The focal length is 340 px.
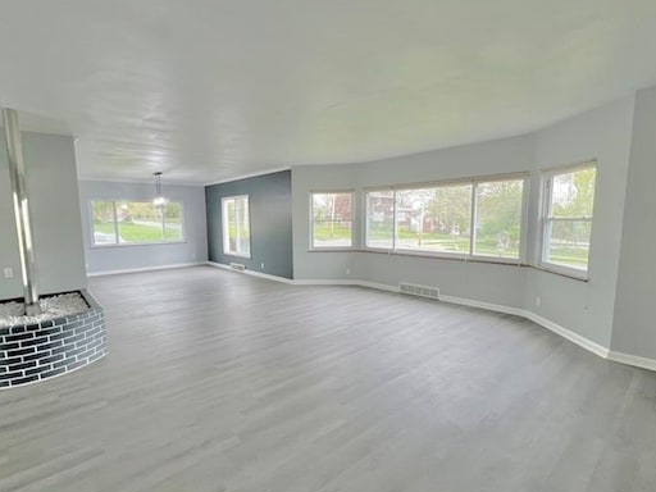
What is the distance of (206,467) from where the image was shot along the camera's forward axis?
201cm

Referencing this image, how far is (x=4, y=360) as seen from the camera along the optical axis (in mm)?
2877

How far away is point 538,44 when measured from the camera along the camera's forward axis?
240cm

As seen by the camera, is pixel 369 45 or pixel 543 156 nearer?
pixel 369 45

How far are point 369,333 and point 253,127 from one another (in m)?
2.98

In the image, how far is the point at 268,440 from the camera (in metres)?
2.28

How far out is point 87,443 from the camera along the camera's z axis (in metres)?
2.18

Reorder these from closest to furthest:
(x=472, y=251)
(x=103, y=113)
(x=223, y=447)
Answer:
1. (x=223, y=447)
2. (x=103, y=113)
3. (x=472, y=251)

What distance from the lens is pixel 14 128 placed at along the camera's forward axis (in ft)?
11.0

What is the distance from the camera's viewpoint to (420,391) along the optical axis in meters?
2.97

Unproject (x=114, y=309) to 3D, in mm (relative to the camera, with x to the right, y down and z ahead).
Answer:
(-3619, 1076, 5539)

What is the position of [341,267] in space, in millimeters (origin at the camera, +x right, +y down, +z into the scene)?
(269, 474, 7569)

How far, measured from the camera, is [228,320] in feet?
16.2

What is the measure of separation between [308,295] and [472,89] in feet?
14.6

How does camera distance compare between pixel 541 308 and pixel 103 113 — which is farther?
pixel 541 308

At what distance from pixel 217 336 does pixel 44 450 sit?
2.22m

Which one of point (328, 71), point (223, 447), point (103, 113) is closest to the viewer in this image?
point (223, 447)

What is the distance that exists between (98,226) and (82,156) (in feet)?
12.2

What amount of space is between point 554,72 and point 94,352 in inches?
198

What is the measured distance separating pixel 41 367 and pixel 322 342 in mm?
2832

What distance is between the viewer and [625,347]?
11.9 ft

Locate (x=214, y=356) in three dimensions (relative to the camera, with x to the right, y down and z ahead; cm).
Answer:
(-125, 121, 364)
